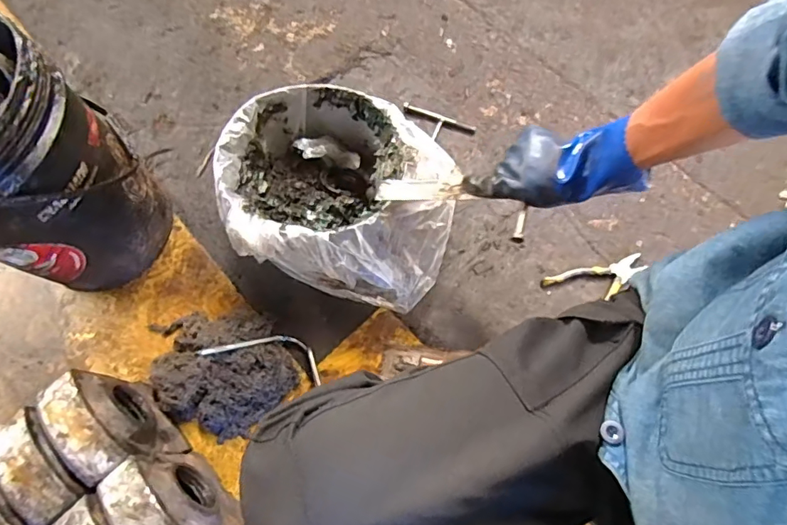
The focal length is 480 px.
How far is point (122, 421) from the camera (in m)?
0.706
